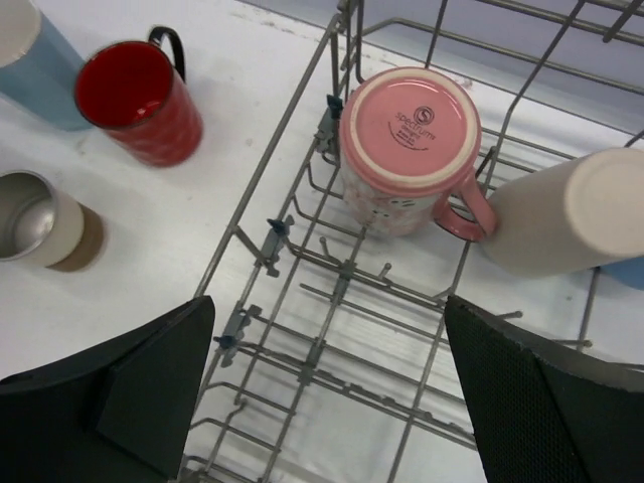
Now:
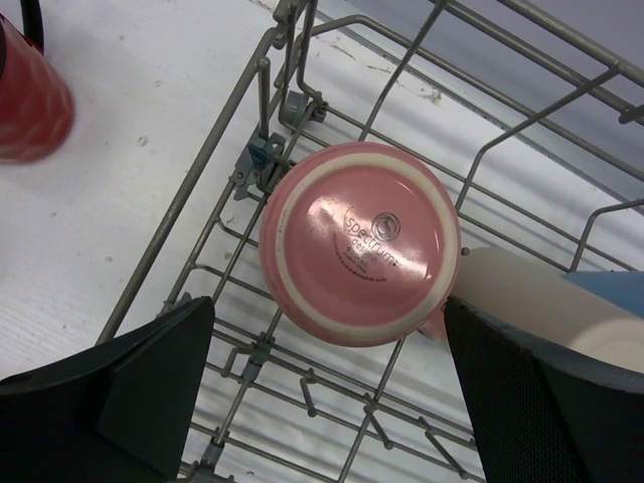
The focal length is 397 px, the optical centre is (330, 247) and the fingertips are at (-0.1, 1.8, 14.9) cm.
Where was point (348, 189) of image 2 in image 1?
[395, 95]
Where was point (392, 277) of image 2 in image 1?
[432, 146]
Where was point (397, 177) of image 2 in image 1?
[429, 85]
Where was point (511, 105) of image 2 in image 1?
[520, 57]
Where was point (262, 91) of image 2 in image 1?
[333, 52]
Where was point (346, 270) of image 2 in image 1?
[399, 144]
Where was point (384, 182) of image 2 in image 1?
[420, 89]
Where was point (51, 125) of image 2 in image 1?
[190, 134]
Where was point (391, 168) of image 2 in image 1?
[422, 78]
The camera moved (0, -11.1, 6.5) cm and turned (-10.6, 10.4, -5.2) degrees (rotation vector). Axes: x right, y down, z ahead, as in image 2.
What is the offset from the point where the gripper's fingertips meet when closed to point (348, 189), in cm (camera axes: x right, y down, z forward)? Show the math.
Match in image 1: (395, 95)
Lens distortion: small
Corrected for the turn = (395, 95) rotated by (10.6, -10.4, 5.2) degrees = (343, 11)
Shift in y = 11 - 189 = -178 px
Pixels from centre = 11 - 247 = -236 px
Depth = (focal length × move down - pixels from centre × move ahead) / shift = (397 × (-11.1) - (-236) × 6.5) / (-178) = (-4406.7 - (-1534)) / (-178) = -2872.7 / (-178) = 16.1 cm
Right of the camera = (x - centre x) × depth / focal length = (348 - 330) × 16.1 / 397 = 0.7 cm
Down from the camera = (y - centre y) × depth / focal length = (189 - 247) × 16.1 / 397 = -2.4 cm
From the fingertips = (right, down, depth) - fingertips = (0.7, -2.4, 16.1) - (-0.1, 1.8, 14.9) = (0.8, -4.2, 1.2) cm
Would the fingertips close on that exact spot? no
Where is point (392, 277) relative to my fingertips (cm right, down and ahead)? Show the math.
Match in image 1: (432, 146)
Lens distortion: small
Corrected for the turn = (432, 146) rotated by (10.6, -10.4, 5.2) degrees = (374, 75)
Shift in y = 75 - 277 = -202 px
Pixels from centre = 75 - 247 = -172 px
Depth = (focal length × move down - pixels from centre × move ahead) / shift = (397 × (-11.1) - (-172) × 6.5) / (-202) = (-4406.7 - (-1118)) / (-202) = -3288.7 / (-202) = 16.3 cm
Right of the camera = (x - centre x) × depth / focal length = (392 - 330) × 16.3 / 397 = 2.5 cm
Down from the camera = (y - centre y) × depth / focal length = (277 - 247) × 16.3 / 397 = 1.2 cm
From the fingertips = (right, down, depth) - fingertips = (2.5, 1.2, 16.3) - (-0.1, 1.8, 14.9) = (2.6, -0.6, 1.4) cm
Would the fingertips close on that exact spot? maybe
